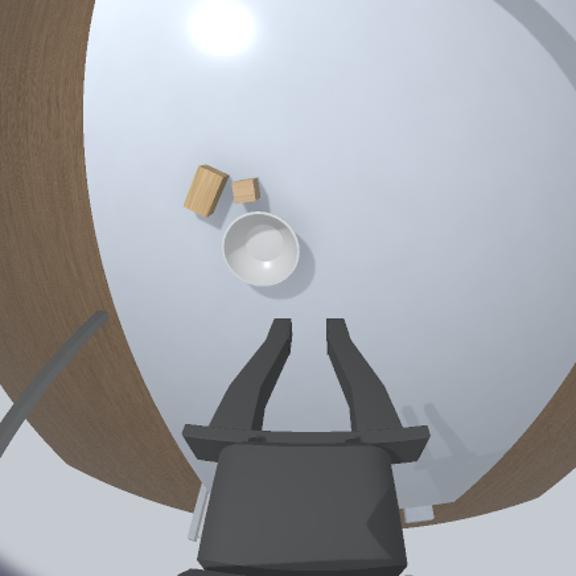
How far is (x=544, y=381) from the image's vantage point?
45.0 centimetres

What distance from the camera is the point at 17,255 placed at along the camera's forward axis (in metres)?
1.301

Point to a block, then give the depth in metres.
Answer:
(205, 190), 0.341 metres

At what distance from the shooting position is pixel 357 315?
0.428 m

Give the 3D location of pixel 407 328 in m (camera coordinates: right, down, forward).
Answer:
(0.195, 0.065, 0.428)

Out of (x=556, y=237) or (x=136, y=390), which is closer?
(x=556, y=237)

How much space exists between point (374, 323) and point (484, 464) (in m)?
0.767

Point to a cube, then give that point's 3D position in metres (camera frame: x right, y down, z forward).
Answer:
(246, 190), at (-0.053, -0.120, 0.334)

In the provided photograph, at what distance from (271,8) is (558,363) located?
87.0 centimetres

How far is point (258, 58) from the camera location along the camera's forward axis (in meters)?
0.274

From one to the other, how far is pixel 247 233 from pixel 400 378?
378 mm

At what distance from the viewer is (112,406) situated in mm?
1878

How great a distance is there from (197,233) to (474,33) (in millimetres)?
493

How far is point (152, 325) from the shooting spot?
494 millimetres

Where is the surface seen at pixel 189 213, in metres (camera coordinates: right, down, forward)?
(-0.144, -0.109, 0.384)

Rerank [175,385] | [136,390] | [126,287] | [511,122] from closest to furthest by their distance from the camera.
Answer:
[511,122] → [126,287] → [175,385] → [136,390]

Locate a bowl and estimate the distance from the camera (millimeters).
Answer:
[260, 249], 393 millimeters

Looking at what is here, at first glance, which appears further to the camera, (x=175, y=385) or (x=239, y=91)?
(x=175, y=385)

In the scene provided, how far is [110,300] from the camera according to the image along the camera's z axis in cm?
134.2

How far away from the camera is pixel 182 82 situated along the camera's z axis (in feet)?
0.968
